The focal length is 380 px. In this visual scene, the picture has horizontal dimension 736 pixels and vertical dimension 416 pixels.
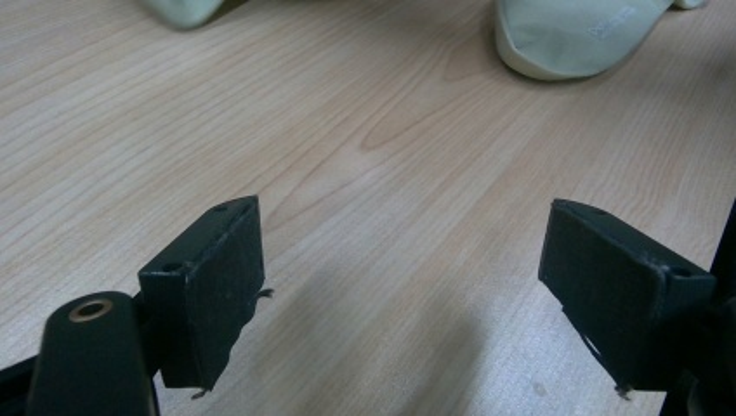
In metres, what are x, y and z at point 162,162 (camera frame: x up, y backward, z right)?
(0.017, -0.138, -0.076)

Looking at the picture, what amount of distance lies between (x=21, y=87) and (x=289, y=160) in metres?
0.113

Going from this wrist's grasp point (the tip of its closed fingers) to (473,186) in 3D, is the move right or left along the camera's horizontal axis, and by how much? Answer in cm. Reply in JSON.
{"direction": "right", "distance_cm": 3.1}

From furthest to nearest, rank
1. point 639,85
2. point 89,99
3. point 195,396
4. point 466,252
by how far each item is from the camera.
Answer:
1. point 639,85
2. point 89,99
3. point 466,252
4. point 195,396

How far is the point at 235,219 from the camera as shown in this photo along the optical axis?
81 millimetres

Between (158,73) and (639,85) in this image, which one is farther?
(639,85)

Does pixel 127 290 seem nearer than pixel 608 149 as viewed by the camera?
Yes

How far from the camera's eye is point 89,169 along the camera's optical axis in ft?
0.437

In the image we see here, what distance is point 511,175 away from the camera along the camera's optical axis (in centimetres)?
15.0

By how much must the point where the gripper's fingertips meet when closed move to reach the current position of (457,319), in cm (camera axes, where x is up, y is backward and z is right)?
(-2.7, -0.4, 1.8)

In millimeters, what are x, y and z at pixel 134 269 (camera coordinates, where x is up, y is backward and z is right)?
(-19, -116, -72)

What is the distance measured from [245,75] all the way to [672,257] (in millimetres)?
162

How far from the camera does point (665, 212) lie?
0.148 metres

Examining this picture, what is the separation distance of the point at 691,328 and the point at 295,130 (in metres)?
0.132

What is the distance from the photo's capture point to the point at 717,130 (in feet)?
0.578

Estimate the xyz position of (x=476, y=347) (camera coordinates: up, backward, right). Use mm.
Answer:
(-42, -113, 33)

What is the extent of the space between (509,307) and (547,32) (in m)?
0.162

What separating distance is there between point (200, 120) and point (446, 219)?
10.4cm

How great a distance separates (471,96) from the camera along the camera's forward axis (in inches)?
6.80

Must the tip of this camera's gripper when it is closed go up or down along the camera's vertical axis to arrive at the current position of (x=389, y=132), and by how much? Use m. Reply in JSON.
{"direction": "up", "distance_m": 0.039}

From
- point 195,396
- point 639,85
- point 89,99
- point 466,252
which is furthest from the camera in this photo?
point 639,85

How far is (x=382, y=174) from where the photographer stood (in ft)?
0.473

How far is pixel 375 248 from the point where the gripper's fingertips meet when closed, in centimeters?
1.7

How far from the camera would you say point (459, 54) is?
0.189 meters

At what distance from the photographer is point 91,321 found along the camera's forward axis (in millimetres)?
57

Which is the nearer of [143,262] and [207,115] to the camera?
[143,262]

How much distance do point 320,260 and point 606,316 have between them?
0.080 meters
